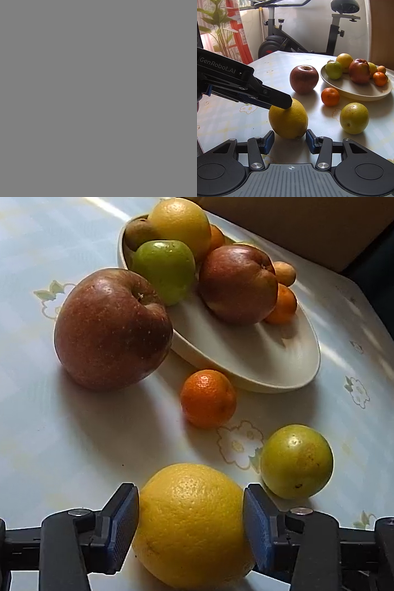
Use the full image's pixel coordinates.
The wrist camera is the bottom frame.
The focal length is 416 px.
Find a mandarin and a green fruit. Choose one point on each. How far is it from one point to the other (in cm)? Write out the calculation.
Mandarin: at (207, 398), depth ≈ 24.3 cm
Green fruit: at (296, 461), depth ≈ 23.9 cm
Offset in the image plane ≈ 6.5 cm
Depth offset = 24.3 - 23.9 = 0.4 cm
Total distance = sqrt(offset in the image plane^2 + depth offset^2) = sqrt(6.5^2 + 0.4^2) = 6.5 cm
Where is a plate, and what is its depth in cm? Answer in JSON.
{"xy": [269, 359], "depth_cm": 34.9}
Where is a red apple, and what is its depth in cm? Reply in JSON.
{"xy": [113, 329], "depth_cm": 19.4}
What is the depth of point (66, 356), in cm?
20.4
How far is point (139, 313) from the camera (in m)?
0.20
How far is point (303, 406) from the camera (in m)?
0.34
